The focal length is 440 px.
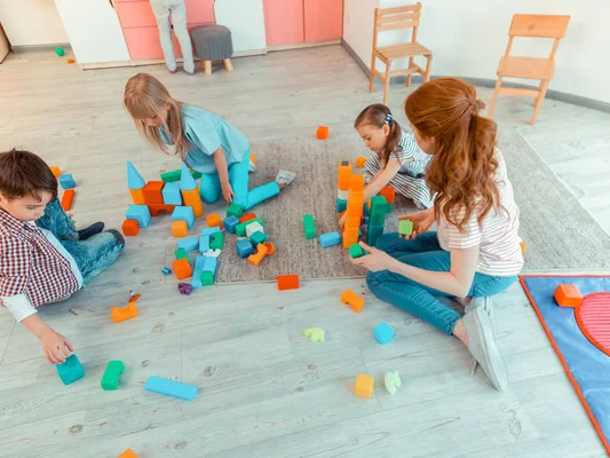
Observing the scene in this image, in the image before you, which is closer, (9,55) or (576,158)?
(576,158)

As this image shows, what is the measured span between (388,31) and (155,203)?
7.11 feet

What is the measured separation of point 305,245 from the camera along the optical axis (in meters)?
2.12

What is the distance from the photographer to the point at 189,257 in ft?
6.84

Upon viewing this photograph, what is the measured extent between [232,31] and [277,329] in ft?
10.1

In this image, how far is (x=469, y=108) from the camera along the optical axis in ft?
3.86

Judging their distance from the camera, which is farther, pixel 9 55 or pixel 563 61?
pixel 9 55

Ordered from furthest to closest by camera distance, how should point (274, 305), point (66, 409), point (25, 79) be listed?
point (25, 79), point (274, 305), point (66, 409)

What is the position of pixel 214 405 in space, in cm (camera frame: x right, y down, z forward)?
(-31, 61, 153)

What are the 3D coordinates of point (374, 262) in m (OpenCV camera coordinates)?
(0.26, 0.12, 1.62)

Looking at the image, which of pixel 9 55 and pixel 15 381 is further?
pixel 9 55

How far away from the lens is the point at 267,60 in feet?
13.2

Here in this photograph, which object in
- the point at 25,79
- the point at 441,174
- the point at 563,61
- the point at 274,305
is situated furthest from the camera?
the point at 25,79

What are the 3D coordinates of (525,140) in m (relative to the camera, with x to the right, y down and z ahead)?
(1.41, -0.57, 2.83)

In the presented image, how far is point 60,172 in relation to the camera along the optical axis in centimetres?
266

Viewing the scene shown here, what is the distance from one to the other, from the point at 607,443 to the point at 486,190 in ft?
2.95

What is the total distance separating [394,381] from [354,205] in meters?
0.74

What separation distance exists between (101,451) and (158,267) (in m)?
0.82

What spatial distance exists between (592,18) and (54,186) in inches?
132

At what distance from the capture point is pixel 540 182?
8.08 ft

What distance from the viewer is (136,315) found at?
182cm

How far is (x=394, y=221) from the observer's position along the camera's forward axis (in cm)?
224

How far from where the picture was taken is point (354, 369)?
162cm
